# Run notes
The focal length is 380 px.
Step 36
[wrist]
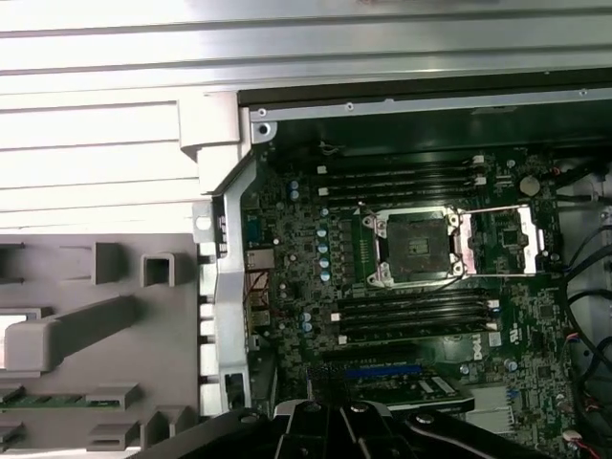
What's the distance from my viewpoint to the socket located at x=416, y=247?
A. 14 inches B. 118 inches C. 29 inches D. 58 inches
A

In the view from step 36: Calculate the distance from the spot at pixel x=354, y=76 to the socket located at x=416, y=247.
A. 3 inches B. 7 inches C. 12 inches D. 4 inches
B

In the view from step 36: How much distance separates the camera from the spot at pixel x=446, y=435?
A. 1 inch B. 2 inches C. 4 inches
C

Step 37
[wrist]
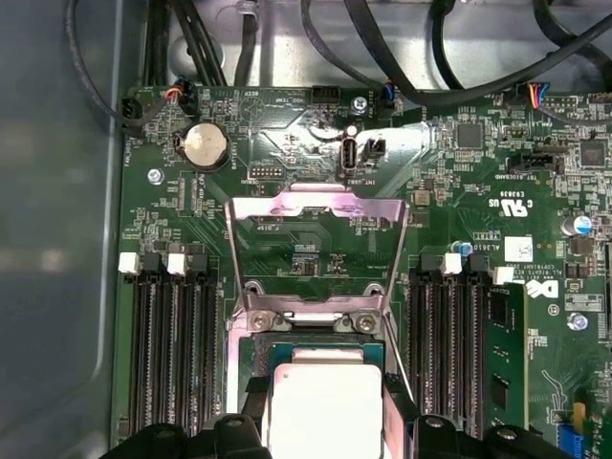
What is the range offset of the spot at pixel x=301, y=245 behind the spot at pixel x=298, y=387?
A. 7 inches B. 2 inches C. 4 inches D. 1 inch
D

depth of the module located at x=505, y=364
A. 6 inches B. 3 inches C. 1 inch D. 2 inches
A

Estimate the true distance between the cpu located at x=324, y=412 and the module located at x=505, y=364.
3 inches

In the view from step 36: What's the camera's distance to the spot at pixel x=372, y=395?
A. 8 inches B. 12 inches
B

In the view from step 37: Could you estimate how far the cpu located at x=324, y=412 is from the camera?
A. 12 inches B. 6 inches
B

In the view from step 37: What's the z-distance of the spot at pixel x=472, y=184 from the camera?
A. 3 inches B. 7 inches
B

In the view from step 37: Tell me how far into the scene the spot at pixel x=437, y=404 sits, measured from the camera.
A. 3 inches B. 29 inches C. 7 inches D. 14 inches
C

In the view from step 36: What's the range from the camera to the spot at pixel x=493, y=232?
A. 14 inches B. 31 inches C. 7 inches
A

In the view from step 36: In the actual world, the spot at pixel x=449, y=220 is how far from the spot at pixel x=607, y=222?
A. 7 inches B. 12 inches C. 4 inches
A

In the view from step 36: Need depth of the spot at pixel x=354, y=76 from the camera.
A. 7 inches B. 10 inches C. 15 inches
C

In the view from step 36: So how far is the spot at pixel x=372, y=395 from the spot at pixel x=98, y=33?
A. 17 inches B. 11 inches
A

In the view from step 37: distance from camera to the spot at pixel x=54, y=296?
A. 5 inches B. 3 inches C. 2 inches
A

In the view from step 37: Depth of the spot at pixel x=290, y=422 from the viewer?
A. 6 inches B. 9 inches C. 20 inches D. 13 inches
A

